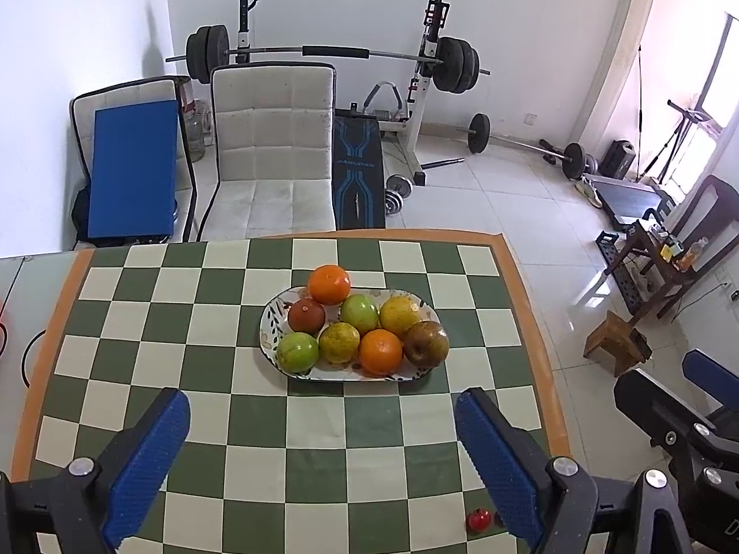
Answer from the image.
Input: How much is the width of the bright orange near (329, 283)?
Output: 6.3 cm
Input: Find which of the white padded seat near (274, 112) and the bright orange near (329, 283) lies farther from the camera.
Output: The white padded seat
